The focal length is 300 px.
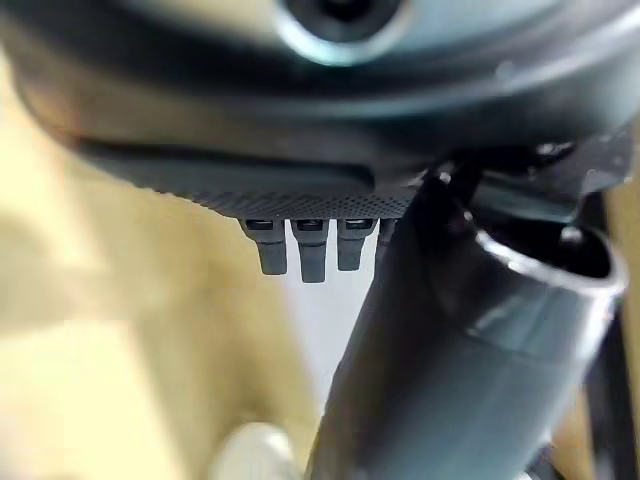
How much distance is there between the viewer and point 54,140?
0.203 ft

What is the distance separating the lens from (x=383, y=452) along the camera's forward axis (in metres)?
0.074

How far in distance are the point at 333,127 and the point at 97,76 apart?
0.039 meters

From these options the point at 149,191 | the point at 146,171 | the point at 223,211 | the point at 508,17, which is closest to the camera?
the point at 508,17

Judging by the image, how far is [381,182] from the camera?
67 millimetres

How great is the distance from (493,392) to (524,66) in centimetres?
5.7

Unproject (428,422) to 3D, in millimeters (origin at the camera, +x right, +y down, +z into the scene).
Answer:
(21, 37, 67)

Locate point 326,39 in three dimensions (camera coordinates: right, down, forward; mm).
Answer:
(-1, -31, 45)

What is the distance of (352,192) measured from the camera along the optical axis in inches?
2.92

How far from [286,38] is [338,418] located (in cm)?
8.6

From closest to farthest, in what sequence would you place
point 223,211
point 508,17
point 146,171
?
point 508,17
point 146,171
point 223,211

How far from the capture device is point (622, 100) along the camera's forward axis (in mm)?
49

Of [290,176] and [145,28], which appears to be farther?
[290,176]

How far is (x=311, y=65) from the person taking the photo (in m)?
0.047

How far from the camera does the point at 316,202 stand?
0.271 feet

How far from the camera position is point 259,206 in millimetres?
87

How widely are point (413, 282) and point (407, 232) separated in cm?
1.1

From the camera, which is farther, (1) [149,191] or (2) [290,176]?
(1) [149,191]

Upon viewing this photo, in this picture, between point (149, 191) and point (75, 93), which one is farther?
point (149, 191)

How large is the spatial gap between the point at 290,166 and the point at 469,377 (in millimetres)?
55

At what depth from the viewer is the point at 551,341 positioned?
0.055 metres

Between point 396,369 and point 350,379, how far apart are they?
0.053 feet

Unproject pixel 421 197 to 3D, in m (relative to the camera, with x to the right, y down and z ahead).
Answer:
(0.018, -0.011, 0.064)
